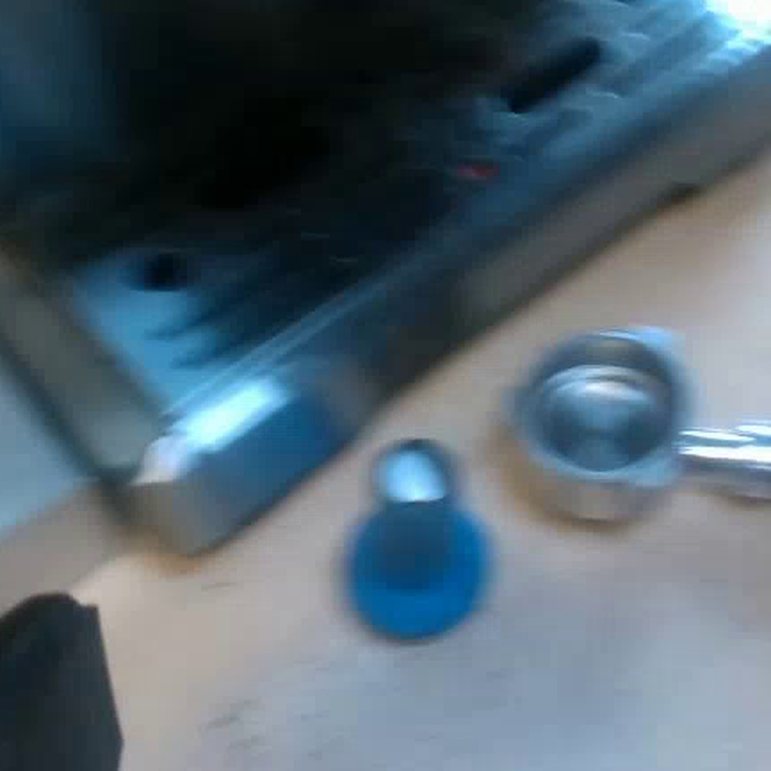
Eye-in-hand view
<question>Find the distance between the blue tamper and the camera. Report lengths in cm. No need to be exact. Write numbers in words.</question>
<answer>Thirty-two centimetres</answer>
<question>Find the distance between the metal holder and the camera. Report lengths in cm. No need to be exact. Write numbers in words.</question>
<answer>Thirty-eight centimetres</answer>
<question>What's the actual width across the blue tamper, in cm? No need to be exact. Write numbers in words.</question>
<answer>Five centimetres</answer>
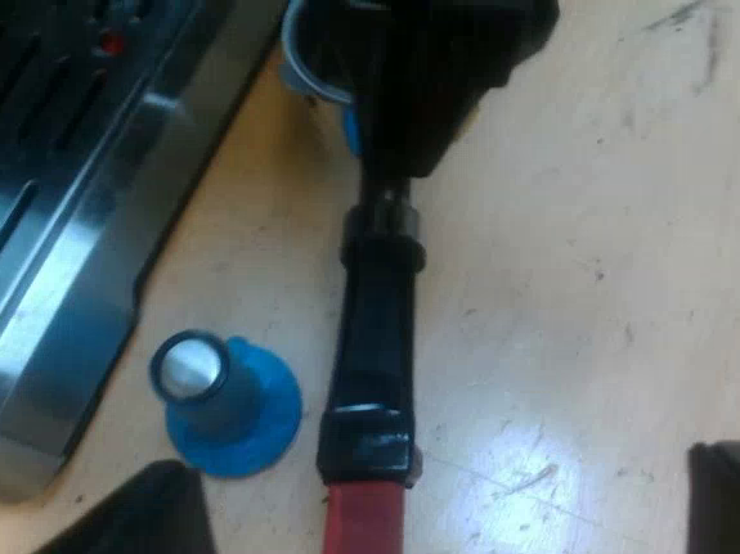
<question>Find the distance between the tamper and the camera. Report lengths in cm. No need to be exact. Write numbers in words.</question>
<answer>Twenty-five centimetres</answer>
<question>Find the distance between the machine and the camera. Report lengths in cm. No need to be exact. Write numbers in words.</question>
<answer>Twenty-seven centimetres</answer>
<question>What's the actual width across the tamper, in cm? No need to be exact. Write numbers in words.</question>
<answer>Five centimetres</answer>
